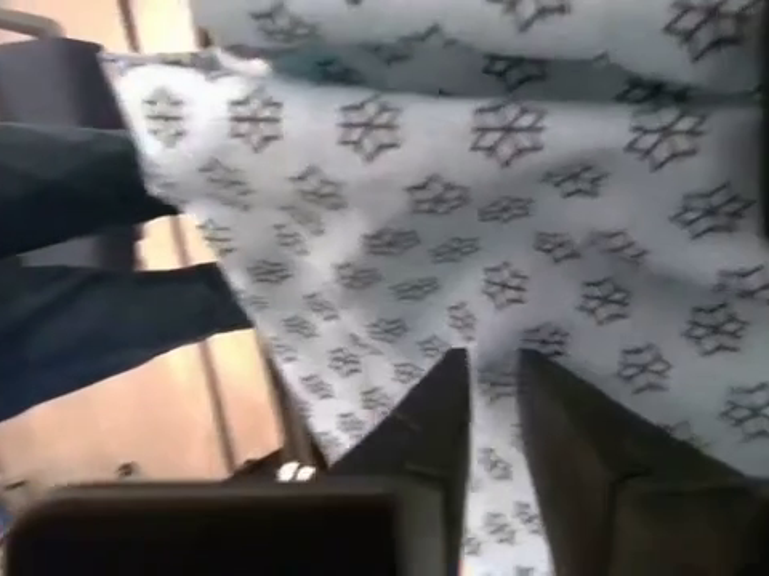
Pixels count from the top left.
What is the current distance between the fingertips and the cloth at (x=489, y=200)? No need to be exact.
4 centimetres
